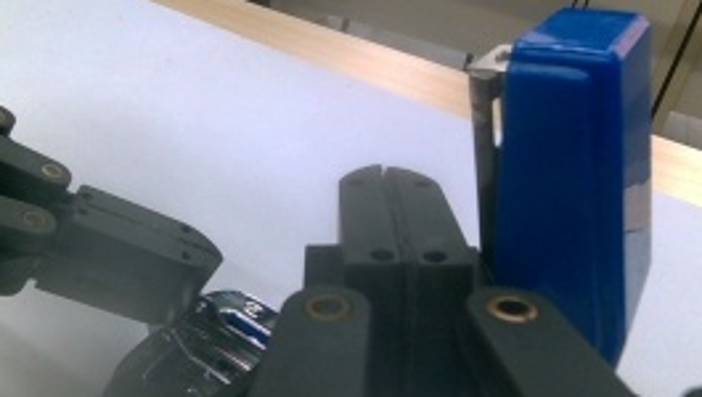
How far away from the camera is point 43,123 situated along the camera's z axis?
0.917 feet

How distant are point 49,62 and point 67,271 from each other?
24.5cm

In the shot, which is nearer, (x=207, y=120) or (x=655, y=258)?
(x=655, y=258)

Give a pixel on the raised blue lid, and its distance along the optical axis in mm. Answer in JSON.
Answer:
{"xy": [568, 173], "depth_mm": 73}

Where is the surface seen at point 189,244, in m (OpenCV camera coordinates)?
(-0.042, 0.012, 0.150)

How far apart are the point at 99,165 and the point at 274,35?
0.220 m

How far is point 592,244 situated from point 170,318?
0.115m

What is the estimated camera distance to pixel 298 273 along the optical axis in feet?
0.707

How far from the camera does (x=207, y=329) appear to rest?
165mm

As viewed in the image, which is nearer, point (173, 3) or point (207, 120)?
point (207, 120)

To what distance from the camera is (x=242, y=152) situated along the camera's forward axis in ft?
0.903

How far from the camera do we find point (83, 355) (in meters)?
0.179

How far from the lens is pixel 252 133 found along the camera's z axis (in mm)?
289

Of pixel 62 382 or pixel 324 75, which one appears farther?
pixel 324 75

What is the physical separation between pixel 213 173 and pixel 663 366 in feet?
0.627

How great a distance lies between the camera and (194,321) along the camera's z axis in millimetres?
167

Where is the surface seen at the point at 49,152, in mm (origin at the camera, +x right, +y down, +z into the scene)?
(-140, -22, 262)

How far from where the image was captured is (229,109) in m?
0.305
